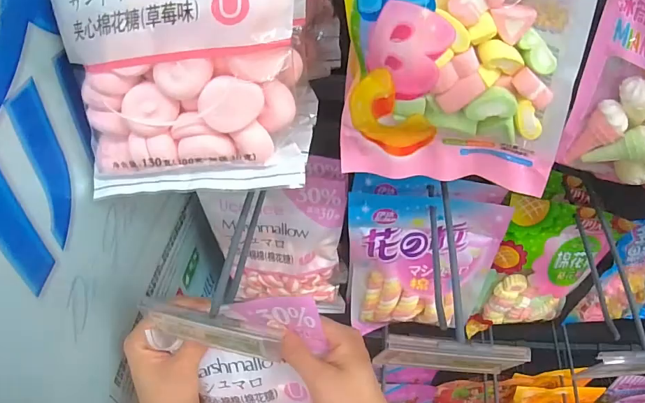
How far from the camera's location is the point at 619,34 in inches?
8.72

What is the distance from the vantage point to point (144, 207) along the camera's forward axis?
1.188 feet

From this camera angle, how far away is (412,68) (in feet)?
0.78

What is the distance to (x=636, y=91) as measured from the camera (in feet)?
0.77

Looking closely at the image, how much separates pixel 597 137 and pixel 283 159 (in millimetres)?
227

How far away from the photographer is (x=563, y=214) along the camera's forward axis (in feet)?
1.30

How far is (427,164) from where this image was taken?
0.29m

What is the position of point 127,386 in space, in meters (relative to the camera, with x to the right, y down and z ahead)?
(-0.175, 0.159, 0.327)

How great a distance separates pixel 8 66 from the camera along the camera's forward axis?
18.0 centimetres

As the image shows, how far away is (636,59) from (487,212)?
0.673 feet

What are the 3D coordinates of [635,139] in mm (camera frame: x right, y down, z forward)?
(227, -54, 253)

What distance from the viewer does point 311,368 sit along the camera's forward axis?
29.5 cm

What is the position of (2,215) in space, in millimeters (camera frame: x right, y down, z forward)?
(-176, 2, 189)

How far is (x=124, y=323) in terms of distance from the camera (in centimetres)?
32.9
